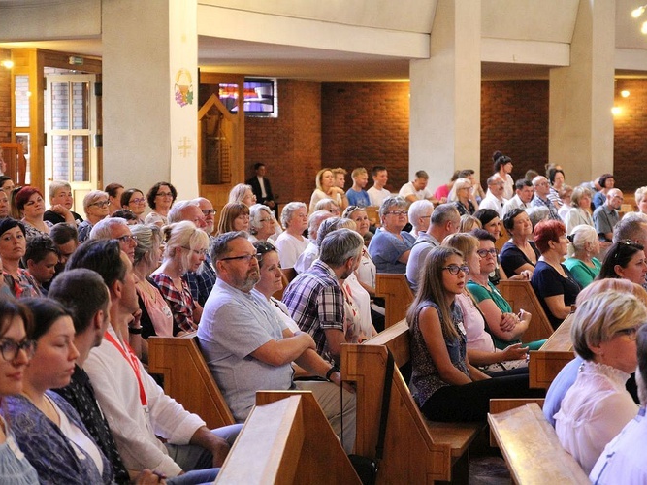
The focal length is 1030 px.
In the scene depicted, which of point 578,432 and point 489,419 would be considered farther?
point 489,419

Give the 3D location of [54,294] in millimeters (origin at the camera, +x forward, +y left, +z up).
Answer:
(2917, 759, -147)

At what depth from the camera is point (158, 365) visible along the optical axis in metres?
4.20

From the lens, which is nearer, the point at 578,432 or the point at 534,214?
the point at 578,432

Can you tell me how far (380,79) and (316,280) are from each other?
14708mm

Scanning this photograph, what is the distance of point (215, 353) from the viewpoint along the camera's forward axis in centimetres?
424

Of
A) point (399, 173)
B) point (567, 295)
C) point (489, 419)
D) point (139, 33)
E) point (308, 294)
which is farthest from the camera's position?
point (399, 173)

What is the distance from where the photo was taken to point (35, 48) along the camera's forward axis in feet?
40.5

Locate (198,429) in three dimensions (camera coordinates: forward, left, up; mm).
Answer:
(3561, 432, -645)

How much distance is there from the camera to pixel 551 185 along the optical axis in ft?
45.4

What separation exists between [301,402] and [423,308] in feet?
4.25

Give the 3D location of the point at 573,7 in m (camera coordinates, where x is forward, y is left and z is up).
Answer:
(16.57, -4.03, 3.79)

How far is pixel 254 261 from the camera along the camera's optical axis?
171 inches

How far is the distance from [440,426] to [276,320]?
2.86ft

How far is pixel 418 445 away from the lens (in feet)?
13.7

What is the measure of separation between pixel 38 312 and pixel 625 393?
1699mm

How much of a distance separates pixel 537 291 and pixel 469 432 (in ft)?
7.23

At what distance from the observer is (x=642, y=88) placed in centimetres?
2021

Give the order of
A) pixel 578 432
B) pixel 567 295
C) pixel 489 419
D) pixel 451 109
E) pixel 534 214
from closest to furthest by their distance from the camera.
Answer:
pixel 578 432, pixel 489 419, pixel 567 295, pixel 534 214, pixel 451 109

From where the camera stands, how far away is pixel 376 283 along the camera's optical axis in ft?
22.4

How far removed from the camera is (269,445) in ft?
9.54

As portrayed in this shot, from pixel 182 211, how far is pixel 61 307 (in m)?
4.64

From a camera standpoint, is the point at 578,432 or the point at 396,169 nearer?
the point at 578,432
